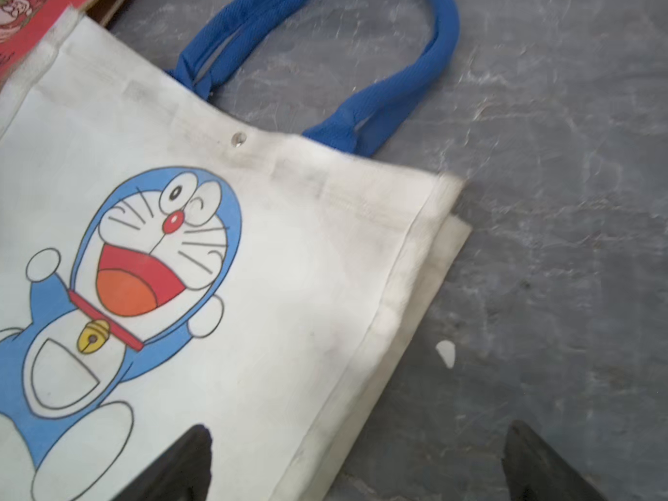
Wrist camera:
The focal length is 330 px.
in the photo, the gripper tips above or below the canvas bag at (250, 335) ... Below.
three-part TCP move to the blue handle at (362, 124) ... Right 0.4 cm / up 6.8 cm / forward 15.1 cm.
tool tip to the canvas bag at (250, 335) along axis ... 7.3 cm.
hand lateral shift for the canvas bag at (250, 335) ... Left 5.5 cm.
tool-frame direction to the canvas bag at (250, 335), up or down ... Down.
